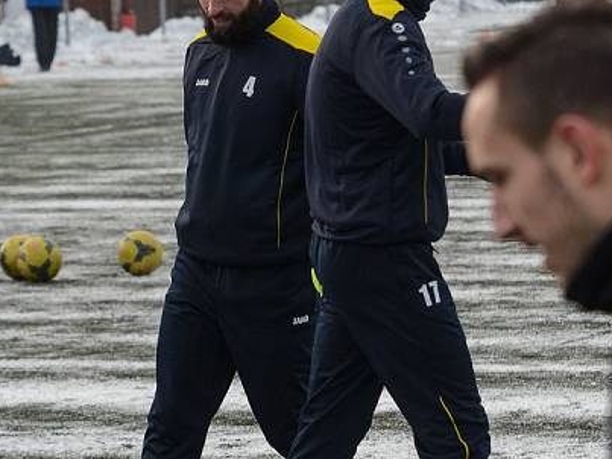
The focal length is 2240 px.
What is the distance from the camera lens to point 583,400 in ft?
30.9

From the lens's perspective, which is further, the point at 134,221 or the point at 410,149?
the point at 134,221

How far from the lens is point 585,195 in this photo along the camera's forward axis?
8.05 ft

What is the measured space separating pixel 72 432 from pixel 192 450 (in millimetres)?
2573

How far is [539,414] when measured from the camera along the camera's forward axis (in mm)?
9195

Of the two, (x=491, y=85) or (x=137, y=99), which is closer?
(x=491, y=85)

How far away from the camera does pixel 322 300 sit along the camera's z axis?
622 centimetres

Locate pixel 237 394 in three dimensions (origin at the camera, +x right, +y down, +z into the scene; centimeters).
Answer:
(-31, 75, 1014)

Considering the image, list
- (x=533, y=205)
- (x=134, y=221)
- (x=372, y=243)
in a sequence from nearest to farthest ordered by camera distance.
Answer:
(x=533, y=205), (x=372, y=243), (x=134, y=221)

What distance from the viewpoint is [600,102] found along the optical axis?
2.43 meters

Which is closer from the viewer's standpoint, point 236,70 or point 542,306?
point 236,70

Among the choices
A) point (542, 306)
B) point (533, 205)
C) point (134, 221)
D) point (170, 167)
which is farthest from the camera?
point (170, 167)

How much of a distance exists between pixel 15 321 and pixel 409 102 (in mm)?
6788

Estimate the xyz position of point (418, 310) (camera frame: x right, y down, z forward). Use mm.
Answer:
(298, 216, 5949)

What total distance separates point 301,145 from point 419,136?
88 centimetres

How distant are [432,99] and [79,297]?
747cm

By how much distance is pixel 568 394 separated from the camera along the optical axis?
9.58m

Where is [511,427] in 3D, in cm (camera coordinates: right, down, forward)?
(82, 79, 895)

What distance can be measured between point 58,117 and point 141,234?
36.8ft

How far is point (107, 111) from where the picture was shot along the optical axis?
2521 centimetres

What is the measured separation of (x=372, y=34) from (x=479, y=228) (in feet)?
30.7

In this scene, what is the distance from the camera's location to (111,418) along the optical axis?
9.45m

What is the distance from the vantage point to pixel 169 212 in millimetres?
16054
